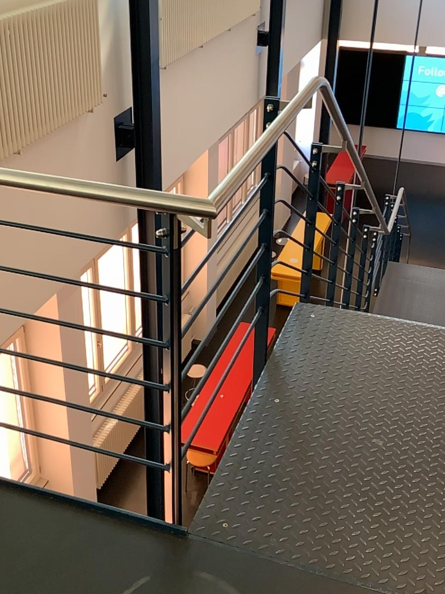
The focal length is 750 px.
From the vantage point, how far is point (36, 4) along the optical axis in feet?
14.0

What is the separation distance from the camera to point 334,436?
243 cm

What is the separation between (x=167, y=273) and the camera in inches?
71.0

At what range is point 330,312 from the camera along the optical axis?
302cm

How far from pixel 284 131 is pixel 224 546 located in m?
1.34

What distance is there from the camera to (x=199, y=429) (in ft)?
7.20

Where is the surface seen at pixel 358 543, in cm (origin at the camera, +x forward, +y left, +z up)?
(206, -36, -65)

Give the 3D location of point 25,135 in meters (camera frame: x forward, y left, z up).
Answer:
(4.35, 1.15, 0.95)

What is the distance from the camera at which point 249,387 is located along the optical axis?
2.60 m

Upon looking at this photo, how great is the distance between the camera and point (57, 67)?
4602 mm

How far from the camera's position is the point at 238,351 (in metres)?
2.47

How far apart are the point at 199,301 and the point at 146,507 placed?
0.64 metres

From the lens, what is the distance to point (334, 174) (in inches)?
150

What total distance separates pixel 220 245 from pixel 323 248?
8.18 ft

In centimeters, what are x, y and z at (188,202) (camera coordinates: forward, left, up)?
(160, 7, 20)
